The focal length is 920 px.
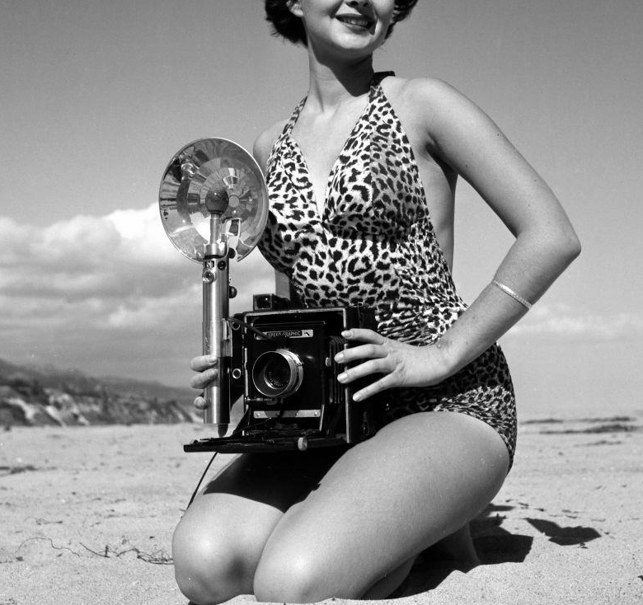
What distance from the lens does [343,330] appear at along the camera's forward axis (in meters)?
2.47

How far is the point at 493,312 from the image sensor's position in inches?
98.8

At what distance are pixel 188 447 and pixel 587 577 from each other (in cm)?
123

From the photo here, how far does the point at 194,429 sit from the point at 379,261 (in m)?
6.99

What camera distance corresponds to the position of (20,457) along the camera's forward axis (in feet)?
21.7

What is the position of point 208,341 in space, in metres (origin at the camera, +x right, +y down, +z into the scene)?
(-0.31, 0.11, 2.56)

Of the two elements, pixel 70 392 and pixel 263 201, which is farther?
pixel 70 392

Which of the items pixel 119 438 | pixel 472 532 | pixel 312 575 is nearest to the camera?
pixel 312 575

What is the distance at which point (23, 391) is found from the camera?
31.5 feet

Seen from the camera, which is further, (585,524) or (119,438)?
(119,438)

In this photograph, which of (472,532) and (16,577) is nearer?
(16,577)

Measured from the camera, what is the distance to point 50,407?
9611 mm

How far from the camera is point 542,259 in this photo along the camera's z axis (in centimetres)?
252

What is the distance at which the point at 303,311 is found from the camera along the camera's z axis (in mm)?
2491

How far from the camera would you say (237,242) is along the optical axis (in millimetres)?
2678

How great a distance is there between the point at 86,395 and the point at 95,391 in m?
0.32

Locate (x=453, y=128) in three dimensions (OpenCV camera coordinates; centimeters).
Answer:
(39, -51, 270)

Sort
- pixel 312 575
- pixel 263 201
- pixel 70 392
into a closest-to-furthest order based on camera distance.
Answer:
pixel 312 575 < pixel 263 201 < pixel 70 392

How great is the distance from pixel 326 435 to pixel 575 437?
20.3ft

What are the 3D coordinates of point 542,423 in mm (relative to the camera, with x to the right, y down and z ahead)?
(2496, 1367, 10392)

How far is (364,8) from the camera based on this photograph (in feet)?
9.35

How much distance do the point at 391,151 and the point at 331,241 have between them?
0.33m

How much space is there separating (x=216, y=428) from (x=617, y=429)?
6999mm
